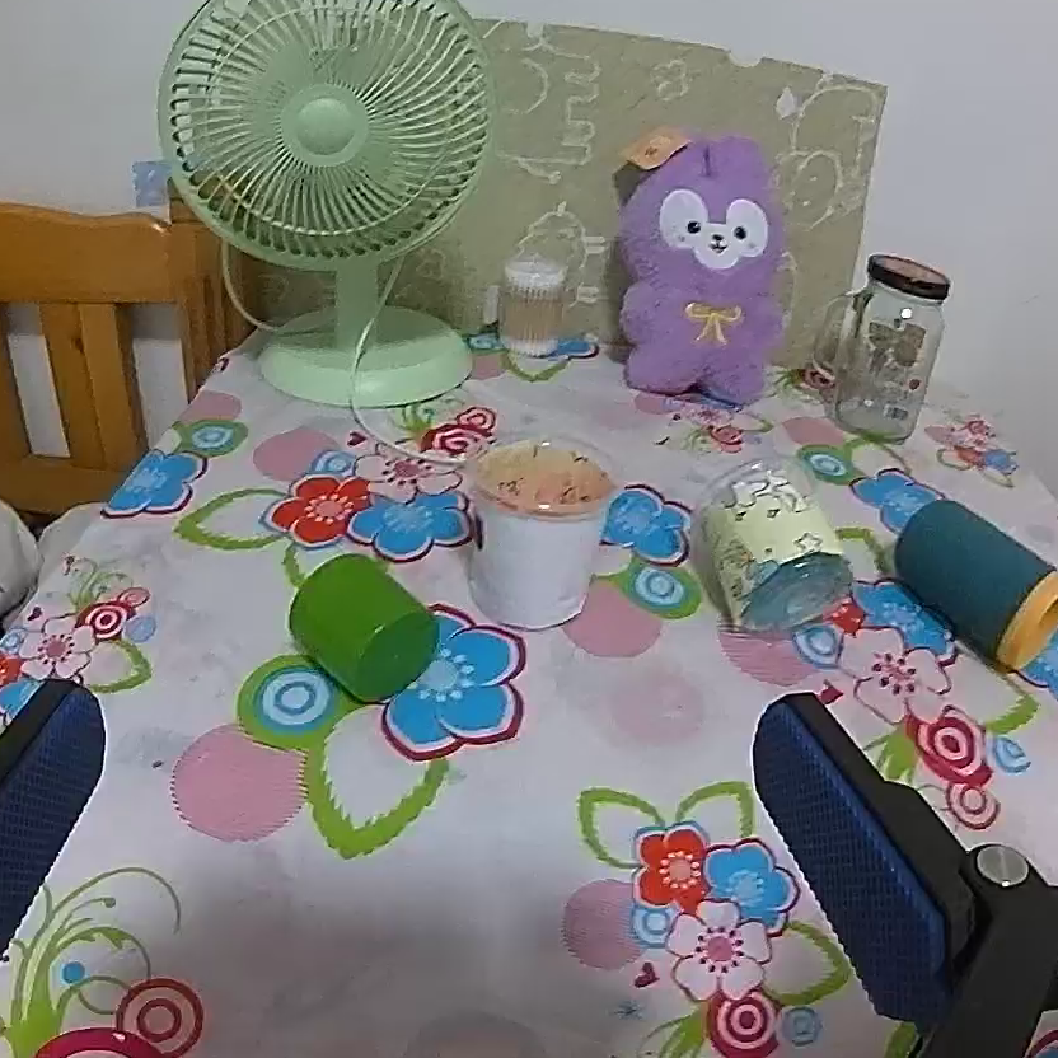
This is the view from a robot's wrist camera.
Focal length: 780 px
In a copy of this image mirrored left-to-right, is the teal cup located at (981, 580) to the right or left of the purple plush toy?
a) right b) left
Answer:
b) left
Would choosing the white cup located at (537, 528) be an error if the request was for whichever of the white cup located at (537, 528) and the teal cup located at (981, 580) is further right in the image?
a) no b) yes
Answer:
b) yes
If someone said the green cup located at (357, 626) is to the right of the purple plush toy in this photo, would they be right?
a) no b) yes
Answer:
a) no
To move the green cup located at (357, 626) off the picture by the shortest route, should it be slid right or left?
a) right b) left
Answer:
b) left
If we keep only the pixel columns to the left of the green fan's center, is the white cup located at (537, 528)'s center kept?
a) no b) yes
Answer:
a) no
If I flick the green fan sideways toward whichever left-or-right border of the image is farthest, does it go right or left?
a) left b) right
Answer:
b) right
